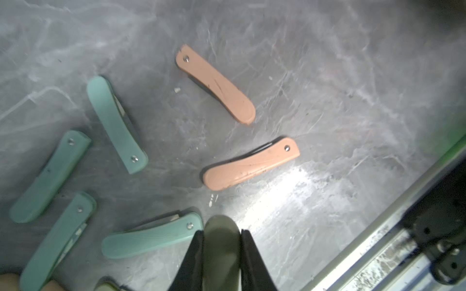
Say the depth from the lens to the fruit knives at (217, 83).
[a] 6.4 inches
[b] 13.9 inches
[a]
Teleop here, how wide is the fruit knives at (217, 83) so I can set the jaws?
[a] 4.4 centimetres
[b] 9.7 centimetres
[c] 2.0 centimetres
[c]
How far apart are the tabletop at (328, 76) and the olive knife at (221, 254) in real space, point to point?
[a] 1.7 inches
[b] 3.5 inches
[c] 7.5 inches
[c]
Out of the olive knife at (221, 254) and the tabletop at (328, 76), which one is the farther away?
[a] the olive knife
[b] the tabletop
[b]
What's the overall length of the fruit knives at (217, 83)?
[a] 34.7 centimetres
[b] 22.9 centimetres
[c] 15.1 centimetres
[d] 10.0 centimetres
[d]
